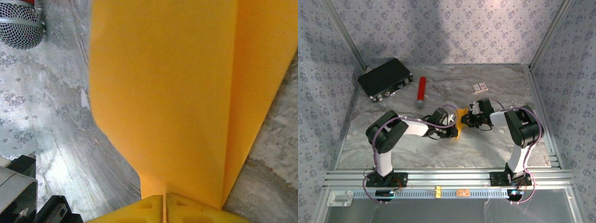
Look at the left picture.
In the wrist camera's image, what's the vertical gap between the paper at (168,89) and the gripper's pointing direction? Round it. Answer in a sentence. The gripper-frame vertical offset from the gripper line to the paper at (168,89) comes out to 0.05 m up.
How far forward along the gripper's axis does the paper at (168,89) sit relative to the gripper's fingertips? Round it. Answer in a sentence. In the gripper's forward direction, the gap from the tips to the paper at (168,89) measures 0.01 m.
